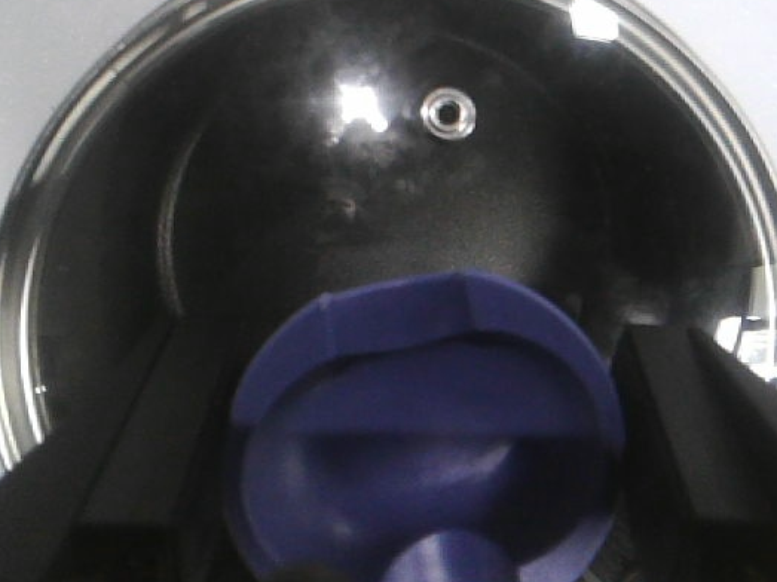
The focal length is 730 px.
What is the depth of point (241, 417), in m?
0.094
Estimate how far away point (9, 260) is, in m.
0.143
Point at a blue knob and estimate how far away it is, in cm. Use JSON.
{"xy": [428, 394], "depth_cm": 9.7}
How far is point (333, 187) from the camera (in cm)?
24.1
